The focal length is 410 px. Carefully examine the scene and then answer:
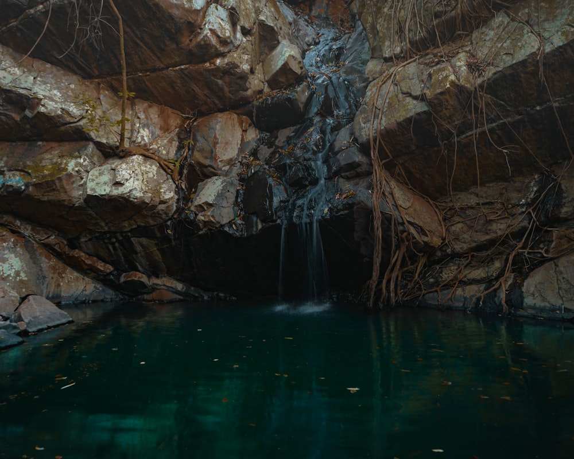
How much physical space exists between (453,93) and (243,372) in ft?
20.4

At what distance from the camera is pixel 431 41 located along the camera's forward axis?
8.55 meters

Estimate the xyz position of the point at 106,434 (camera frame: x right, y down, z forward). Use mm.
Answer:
(-1222, 1389, 2787)

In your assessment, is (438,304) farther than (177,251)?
No

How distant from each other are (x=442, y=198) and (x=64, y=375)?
7.46 meters

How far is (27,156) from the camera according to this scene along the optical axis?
8836mm

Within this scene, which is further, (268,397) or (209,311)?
(209,311)

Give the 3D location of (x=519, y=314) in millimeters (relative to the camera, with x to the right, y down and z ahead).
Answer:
(3862, 1418, 6852)

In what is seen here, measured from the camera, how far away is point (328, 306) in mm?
8578

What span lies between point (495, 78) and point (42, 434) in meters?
8.01

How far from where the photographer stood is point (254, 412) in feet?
10.5

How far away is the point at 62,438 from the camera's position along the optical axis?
272 cm

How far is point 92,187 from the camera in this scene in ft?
28.7

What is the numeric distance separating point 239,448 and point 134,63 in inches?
378

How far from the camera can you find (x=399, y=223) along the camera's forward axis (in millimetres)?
7957

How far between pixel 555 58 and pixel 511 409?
6.11 meters

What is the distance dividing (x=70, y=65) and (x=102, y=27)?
3.96ft

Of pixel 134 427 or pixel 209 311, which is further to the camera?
pixel 209 311

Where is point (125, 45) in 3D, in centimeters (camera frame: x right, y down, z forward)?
(-375, -428, 956)

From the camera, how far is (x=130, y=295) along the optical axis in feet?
32.4

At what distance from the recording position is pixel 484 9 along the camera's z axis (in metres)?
7.79

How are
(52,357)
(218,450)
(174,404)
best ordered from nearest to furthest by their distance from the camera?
(218,450), (174,404), (52,357)

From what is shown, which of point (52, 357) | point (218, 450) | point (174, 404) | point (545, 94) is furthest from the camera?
point (545, 94)
